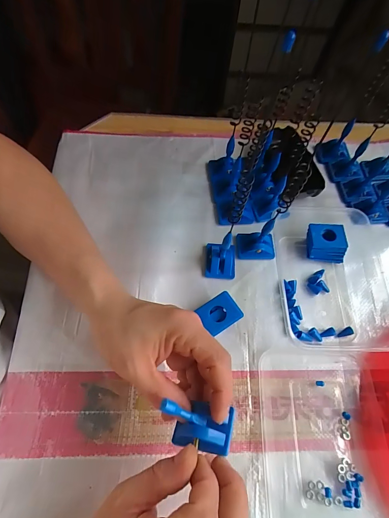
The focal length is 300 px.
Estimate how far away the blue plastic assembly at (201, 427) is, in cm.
21.5
